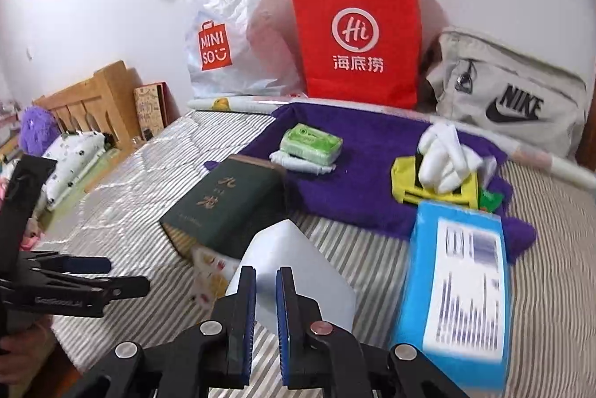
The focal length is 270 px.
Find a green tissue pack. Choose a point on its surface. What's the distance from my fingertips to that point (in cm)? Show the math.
Where the fingertips would meet: at (268, 280), depth ≈ 12.9 cm
Green tissue pack: at (305, 142), depth ≈ 35.3 cm
Ahead = object depth − fingertip depth = 35.3 − 12.9 = 22.4 cm
Right of the fingertips ≈ 5.1 cm
Down from the fingertips ≈ -11.9 cm
Total distance = √(ahead² + right² + down²) = √(22.4² + 5.1² + (-11.9)²) = 25.9 cm
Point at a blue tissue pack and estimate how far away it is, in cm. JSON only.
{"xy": [453, 314], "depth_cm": 13.8}
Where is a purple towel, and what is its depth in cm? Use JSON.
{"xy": [370, 150], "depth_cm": 37.8}
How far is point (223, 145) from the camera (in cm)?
46.2
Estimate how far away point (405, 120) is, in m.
0.371
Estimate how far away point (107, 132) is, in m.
1.099
